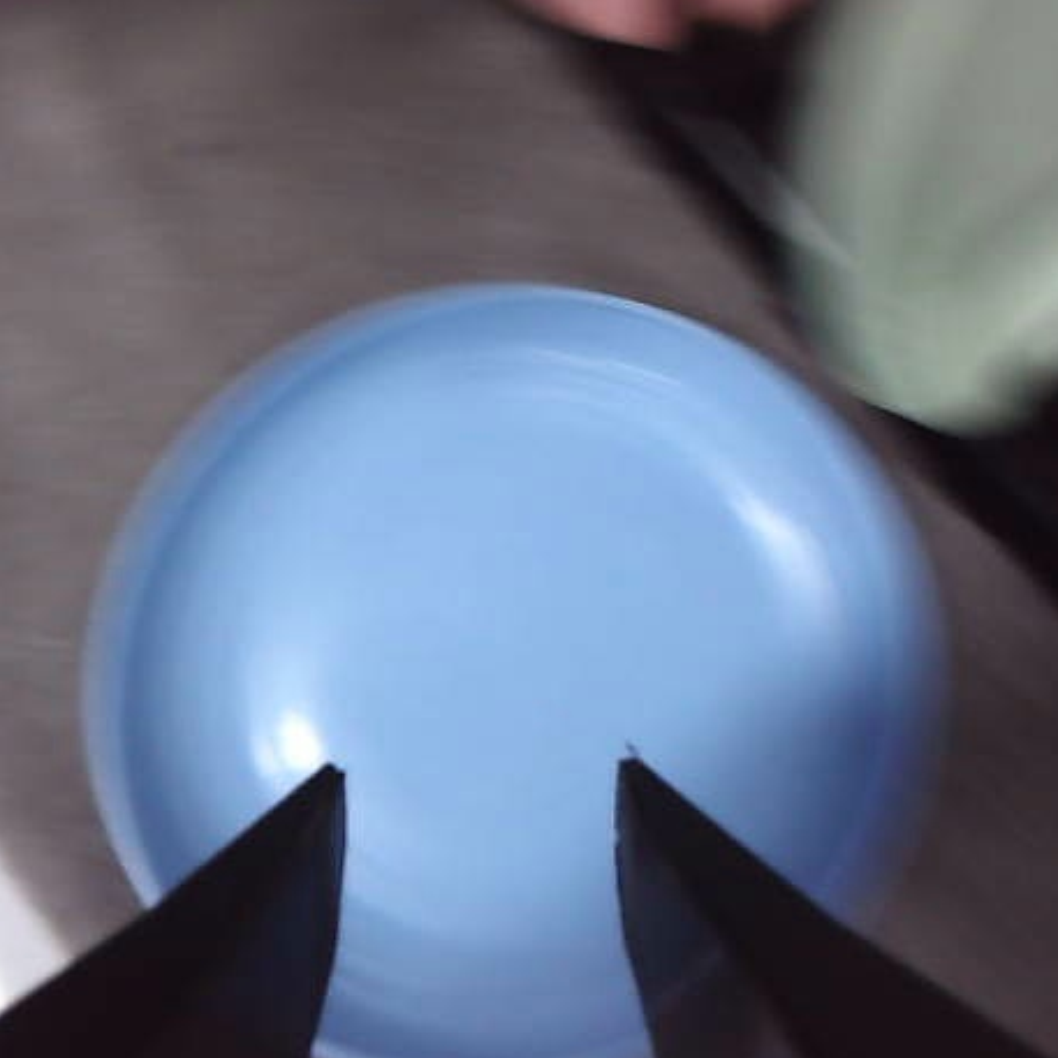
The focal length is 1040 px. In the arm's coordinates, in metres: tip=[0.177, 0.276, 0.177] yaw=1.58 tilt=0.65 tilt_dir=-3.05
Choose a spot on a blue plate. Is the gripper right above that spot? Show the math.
Blue plate: at (501, 538)
Spot straight below the gripper: (510, 824)
Error right in the picture ~ -0.002 m
Error up in the picture ~ 0.075 m
Picture right, in the arm's axes = (cos(yaw), sin(yaw)) = (cos(1.58), sin(1.58)) = (-0.009, 1.000)
Picture up, in the arm's axes = (-sin(yaw), cos(yaw)) = (-1.000, -0.009)
Move = error right * picture right + error up * picture up = -0.002 * (-0.009, 1.000) + 0.075 * (-1.000, -0.009) = (-0.075, -0.003) m
New position = tip + move = (0.177, 0.276) + (-0.075, -0.003) = (0.102, 0.273) m
Length of the move = sqrt((-0.075)**2 + (-0.003)**2) = 0.075 m
Lined up (within 0.02 m)? 0.075 >= 0.02, so no
